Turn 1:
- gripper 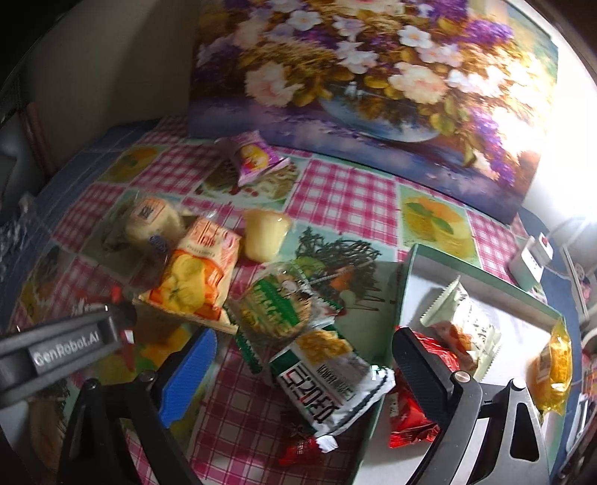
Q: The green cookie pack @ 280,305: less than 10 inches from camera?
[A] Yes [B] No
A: A
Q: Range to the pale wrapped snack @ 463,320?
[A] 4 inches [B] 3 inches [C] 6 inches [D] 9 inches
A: C
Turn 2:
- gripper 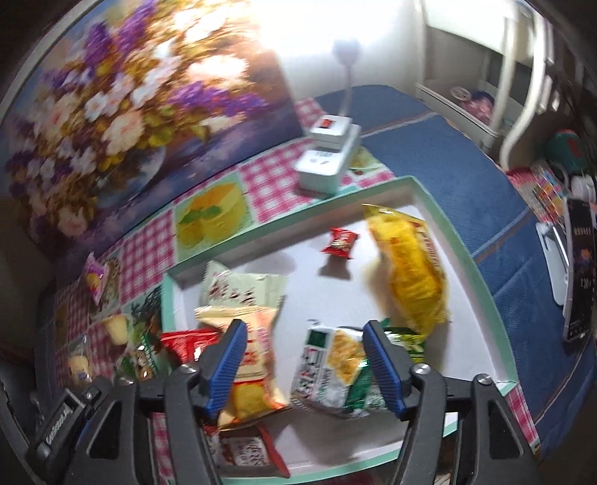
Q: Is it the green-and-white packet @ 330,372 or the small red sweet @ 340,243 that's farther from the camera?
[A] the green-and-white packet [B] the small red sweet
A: B
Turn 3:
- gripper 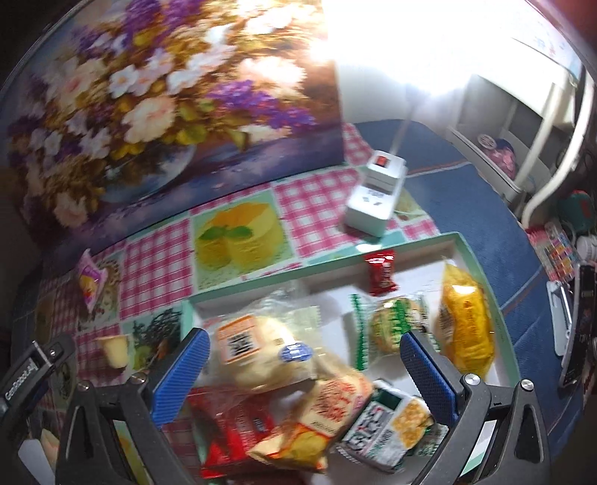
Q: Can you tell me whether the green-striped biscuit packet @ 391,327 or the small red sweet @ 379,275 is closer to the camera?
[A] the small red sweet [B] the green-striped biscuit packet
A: B
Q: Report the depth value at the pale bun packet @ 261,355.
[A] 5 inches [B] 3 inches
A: A
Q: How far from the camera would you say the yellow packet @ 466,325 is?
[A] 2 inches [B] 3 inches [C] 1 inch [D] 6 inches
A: D
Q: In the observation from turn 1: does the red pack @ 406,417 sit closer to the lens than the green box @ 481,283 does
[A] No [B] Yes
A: B
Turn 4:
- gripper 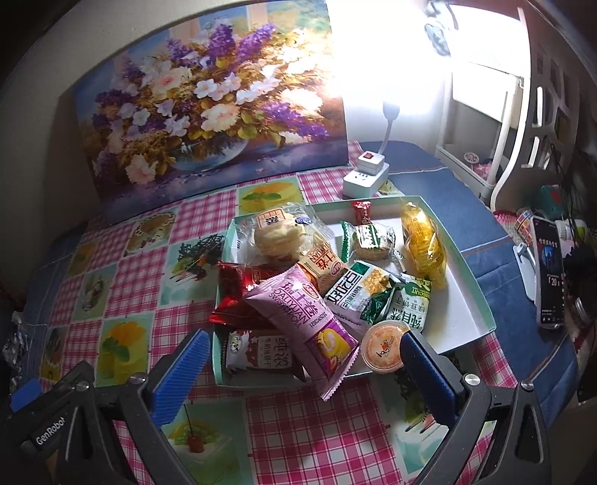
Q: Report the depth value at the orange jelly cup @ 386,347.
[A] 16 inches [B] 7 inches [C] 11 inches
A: B
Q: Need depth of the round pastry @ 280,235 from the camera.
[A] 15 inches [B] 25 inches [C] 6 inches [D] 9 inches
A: D
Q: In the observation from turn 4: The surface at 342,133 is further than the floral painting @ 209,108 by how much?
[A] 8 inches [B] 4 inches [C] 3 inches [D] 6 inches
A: C
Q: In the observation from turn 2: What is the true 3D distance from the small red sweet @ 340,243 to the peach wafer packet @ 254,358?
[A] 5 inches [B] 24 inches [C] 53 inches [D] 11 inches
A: A
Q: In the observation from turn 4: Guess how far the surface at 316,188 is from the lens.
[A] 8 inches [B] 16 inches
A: B
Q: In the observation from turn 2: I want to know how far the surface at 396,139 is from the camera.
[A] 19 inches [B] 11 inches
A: B
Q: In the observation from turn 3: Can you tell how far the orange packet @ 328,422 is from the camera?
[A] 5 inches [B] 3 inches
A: A
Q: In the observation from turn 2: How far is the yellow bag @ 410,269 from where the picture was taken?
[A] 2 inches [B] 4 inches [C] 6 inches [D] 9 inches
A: C
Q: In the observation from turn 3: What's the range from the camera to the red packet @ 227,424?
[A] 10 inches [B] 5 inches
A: B
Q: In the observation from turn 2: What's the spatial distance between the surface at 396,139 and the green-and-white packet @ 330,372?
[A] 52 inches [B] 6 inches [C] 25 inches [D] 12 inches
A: D
